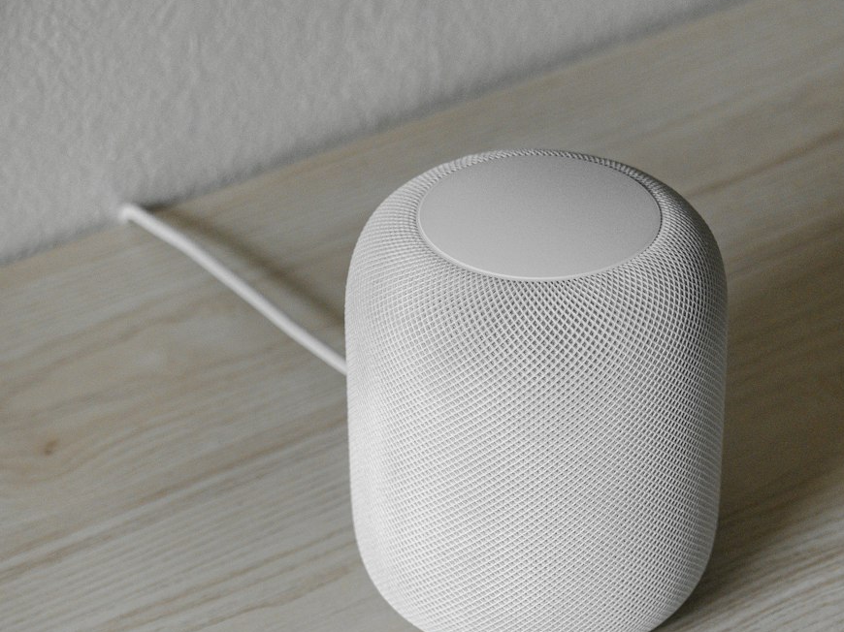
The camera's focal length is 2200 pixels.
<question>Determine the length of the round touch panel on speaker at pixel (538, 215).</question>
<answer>Around 3.3 inches.</answer>
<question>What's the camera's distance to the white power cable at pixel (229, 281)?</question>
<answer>Around 41.4 inches.</answer>
